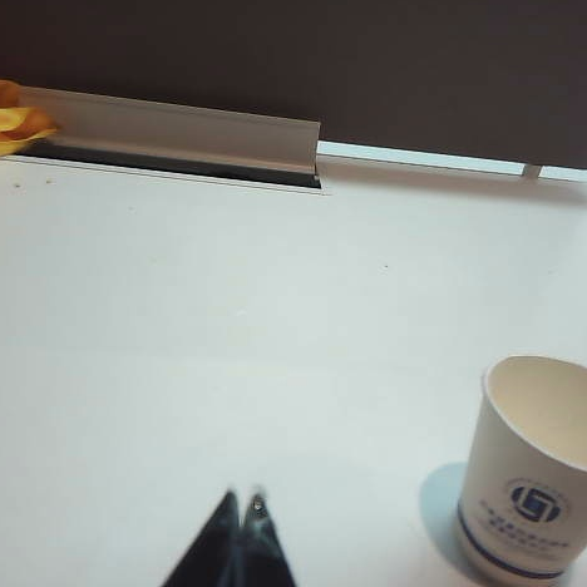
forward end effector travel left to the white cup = 5.6 inches
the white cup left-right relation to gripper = right
